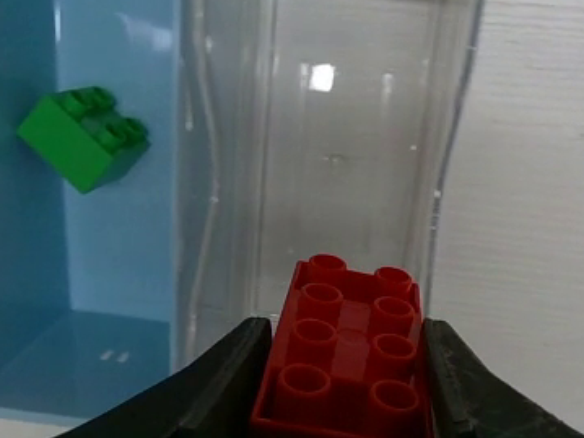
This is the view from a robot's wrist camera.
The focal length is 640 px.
Q1. Find the true width of the green brick seen at (x=75, y=129). Report lengths in centimetres.
A1. 3.8 cm.

Q2. Is it the green brick seen at (x=75, y=129) or the red lego brick seen at (x=342, y=406) that's closer to the camera?
A2. The red lego brick.

